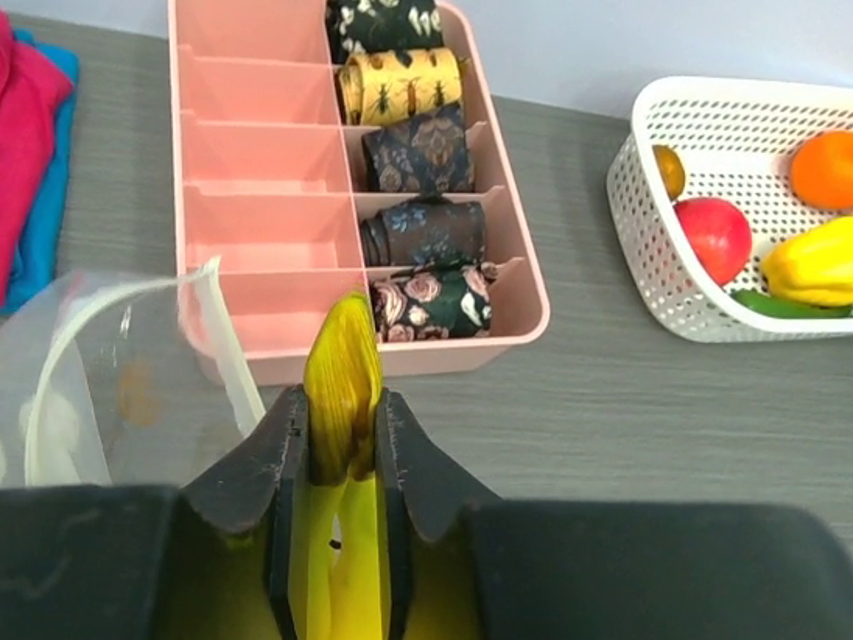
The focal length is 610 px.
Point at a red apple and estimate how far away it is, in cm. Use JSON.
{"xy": [718, 231], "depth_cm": 47.1}
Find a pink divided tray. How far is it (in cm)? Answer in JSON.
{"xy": [268, 161], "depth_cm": 46.4}
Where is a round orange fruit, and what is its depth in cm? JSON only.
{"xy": [821, 168], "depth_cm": 58.4}
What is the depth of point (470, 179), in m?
0.455
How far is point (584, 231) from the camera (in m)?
0.545
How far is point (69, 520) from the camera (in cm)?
3.4
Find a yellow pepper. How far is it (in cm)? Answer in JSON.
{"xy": [808, 270], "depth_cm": 51.6}
